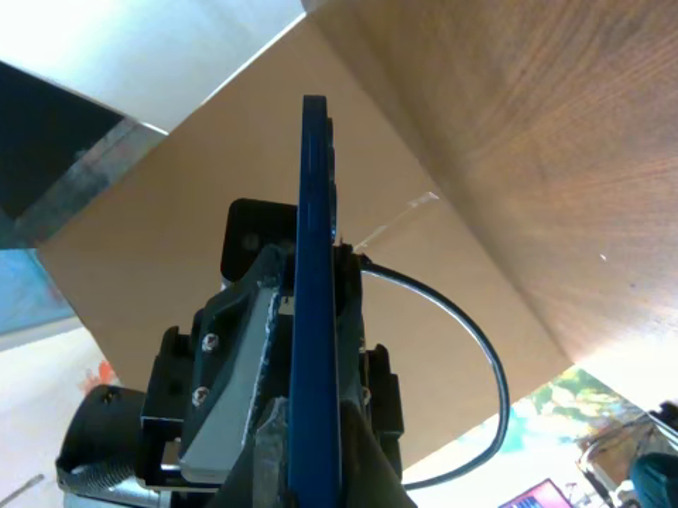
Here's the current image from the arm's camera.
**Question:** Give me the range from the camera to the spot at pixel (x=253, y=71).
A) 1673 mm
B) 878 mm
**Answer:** B)

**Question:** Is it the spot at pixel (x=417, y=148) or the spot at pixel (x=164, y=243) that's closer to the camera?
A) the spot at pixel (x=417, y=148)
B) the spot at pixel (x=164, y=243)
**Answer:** A)

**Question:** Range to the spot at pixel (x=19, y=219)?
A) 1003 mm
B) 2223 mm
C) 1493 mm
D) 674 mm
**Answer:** A)

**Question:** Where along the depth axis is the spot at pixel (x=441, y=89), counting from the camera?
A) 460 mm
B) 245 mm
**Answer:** A)

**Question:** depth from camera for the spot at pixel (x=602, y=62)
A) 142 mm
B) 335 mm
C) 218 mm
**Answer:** C)

